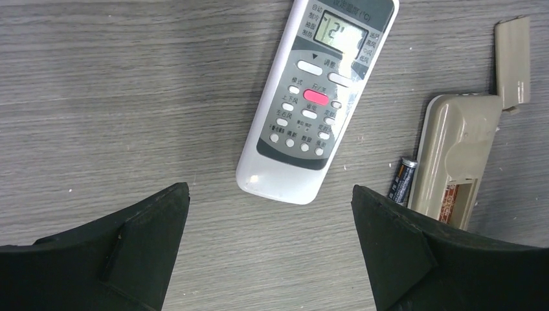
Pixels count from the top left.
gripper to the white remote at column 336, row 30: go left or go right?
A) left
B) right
B) right
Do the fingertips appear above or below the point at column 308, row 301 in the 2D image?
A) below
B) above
B) above
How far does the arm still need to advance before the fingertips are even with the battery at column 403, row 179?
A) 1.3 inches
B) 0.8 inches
A) 1.3 inches
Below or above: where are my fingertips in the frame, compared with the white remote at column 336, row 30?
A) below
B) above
A) below
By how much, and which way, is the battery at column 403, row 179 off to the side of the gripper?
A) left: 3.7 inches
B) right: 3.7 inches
B) right: 3.7 inches
